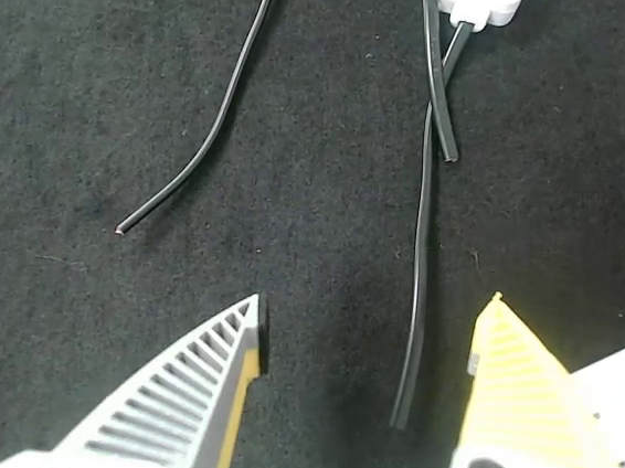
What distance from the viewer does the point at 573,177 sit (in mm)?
165

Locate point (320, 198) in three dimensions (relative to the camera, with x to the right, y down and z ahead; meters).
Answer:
(0.003, -0.012, 0.169)

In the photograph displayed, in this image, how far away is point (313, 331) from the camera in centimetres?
15.8

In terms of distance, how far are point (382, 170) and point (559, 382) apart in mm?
89

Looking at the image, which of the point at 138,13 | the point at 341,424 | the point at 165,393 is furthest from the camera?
the point at 138,13

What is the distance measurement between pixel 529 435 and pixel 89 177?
15.7 centimetres

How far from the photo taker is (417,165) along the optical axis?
0.557 feet

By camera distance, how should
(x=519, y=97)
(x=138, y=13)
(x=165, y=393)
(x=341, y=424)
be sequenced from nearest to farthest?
(x=165, y=393)
(x=341, y=424)
(x=519, y=97)
(x=138, y=13)

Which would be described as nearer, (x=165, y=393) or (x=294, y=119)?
(x=165, y=393)

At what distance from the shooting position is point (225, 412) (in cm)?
9.4

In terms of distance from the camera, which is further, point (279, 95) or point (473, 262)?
point (279, 95)

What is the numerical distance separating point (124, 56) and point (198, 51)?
2.9 centimetres

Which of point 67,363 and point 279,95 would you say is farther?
point 279,95

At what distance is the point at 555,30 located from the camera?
0.180 metres

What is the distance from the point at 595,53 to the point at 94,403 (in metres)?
0.203

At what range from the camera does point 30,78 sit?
191mm

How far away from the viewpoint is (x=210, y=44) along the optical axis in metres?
0.189

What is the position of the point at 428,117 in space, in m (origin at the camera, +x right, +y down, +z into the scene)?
(0.040, -0.040, 0.173)

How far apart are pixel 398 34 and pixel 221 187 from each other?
0.085m

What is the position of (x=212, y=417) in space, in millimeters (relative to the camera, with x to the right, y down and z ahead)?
(-17, 32, 88)

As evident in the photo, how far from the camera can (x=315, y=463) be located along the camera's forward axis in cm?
14.8

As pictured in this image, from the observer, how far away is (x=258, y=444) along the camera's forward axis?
0.493ft

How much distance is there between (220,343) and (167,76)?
4.73 inches
